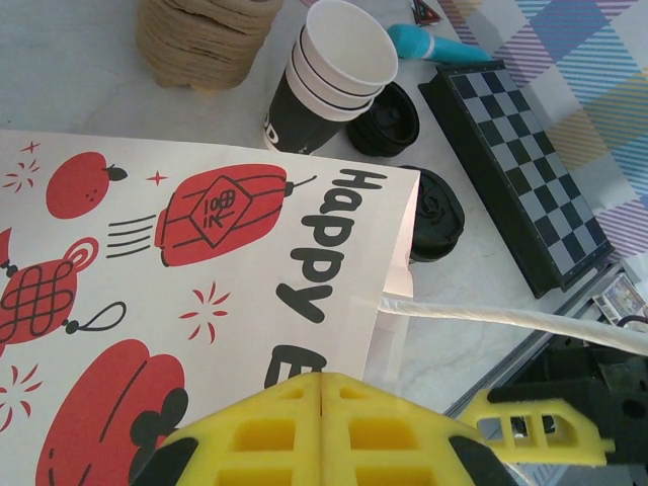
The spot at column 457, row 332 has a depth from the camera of 0.465 m.
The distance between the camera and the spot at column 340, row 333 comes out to 0.123 m.
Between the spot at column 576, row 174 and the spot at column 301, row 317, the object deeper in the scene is the spot at column 576, row 174.
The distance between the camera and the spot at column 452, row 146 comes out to 0.583 m.
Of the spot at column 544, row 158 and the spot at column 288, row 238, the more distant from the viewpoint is the spot at column 544, row 158.
